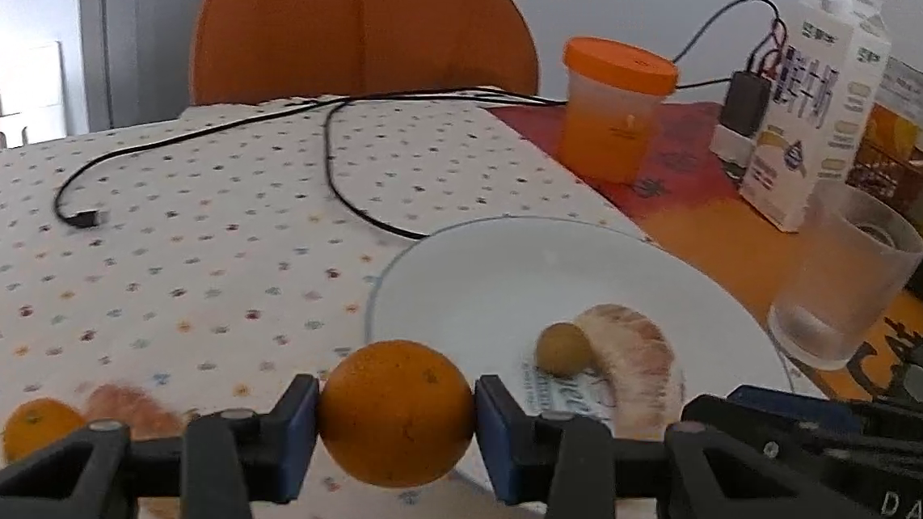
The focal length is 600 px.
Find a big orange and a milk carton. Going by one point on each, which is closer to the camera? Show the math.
Big orange: pixel (396, 407), depth: about 12.8 cm
Milk carton: pixel (832, 65), depth: about 38.4 cm
Depths: 12.8 < 38.4
Closer to the camera: big orange
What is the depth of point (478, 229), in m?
0.327
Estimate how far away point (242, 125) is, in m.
0.504
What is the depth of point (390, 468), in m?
0.129
